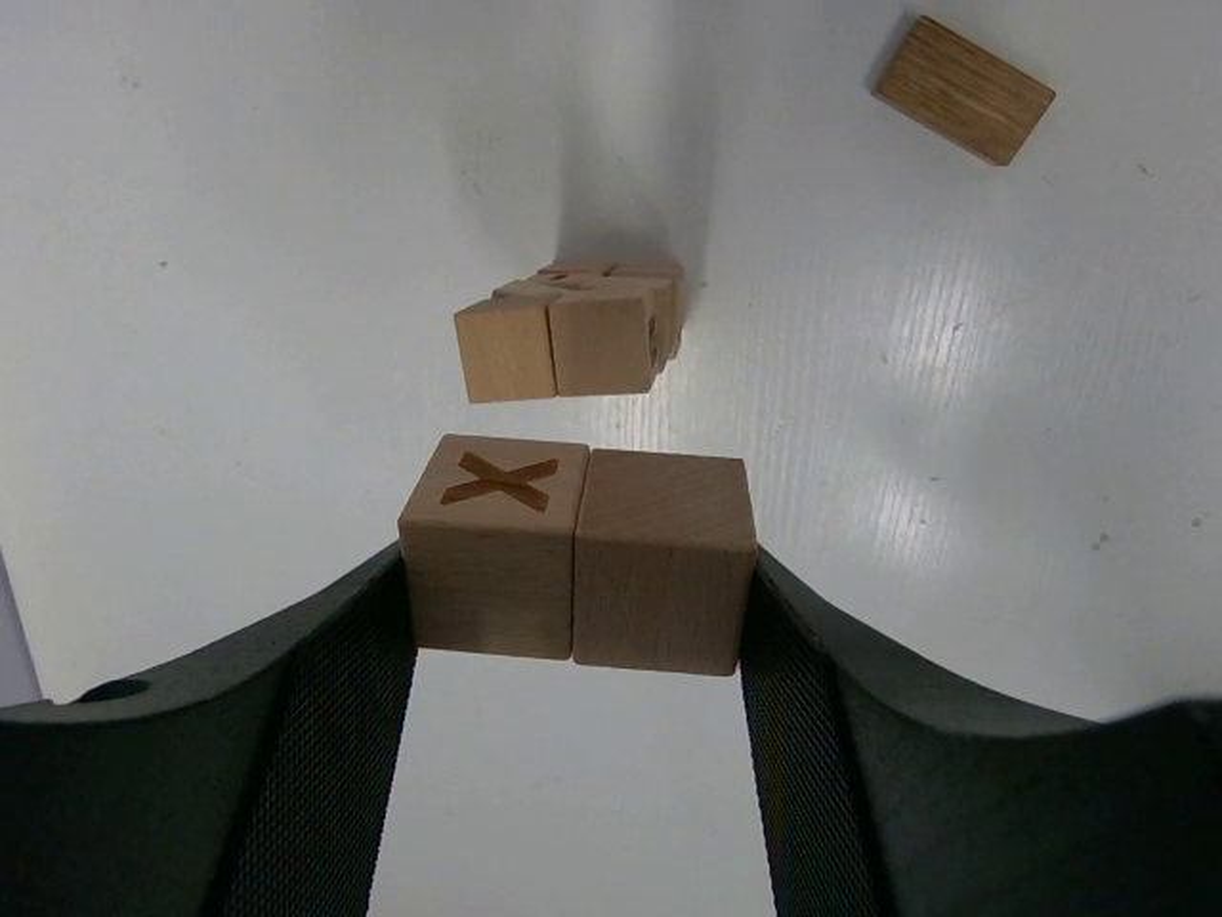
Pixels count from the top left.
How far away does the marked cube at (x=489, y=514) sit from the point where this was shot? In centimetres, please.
About 12.7 centimetres.
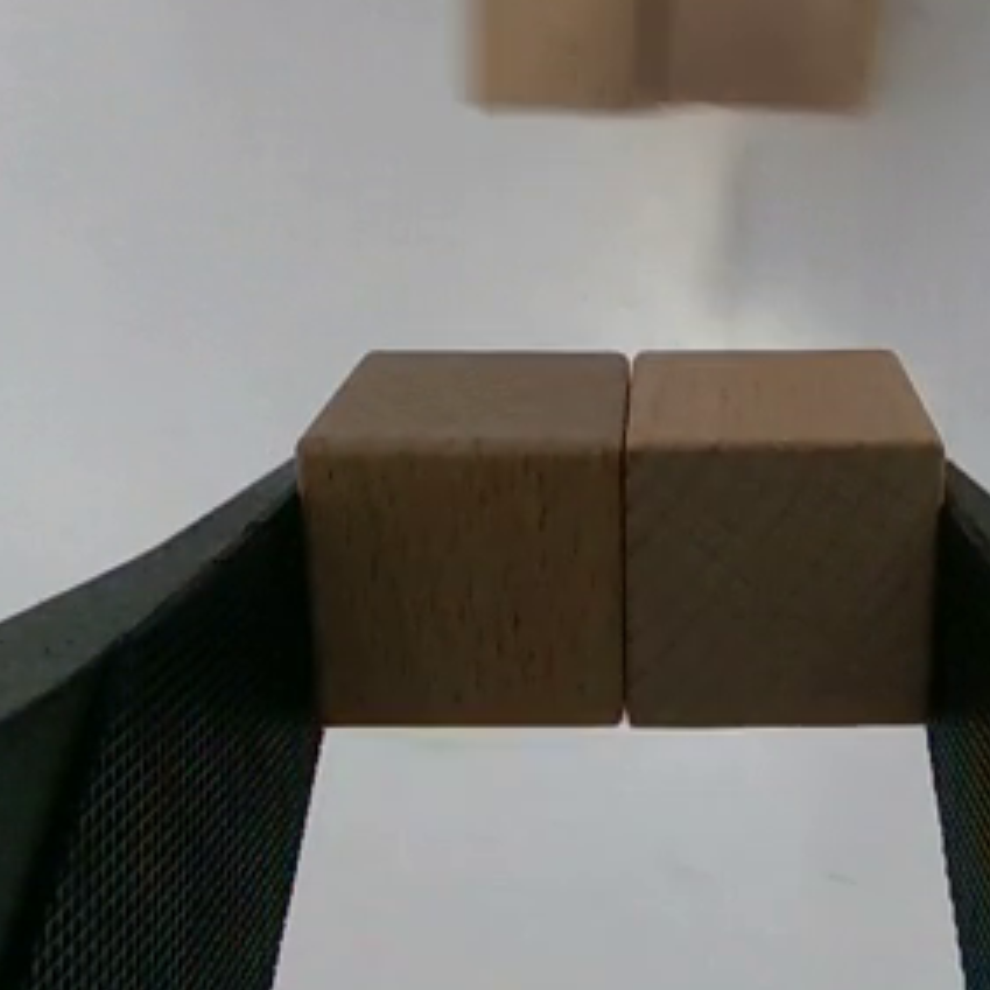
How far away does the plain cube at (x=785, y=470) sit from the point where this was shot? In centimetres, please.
About 12.6 centimetres.
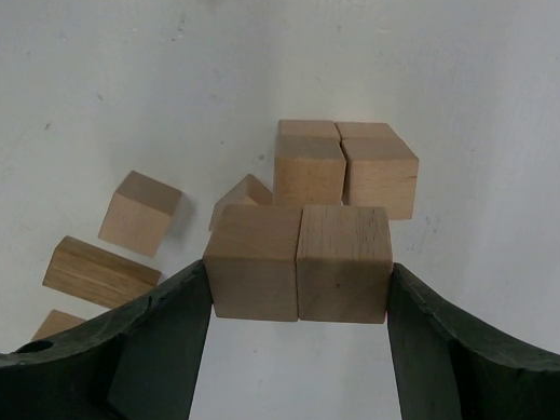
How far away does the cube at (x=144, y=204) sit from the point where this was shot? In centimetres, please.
About 21.4 centimetres.
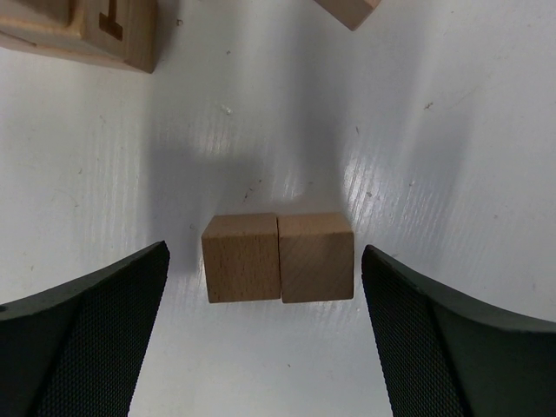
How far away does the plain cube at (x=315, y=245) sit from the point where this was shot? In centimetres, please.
About 13.3 centimetres.
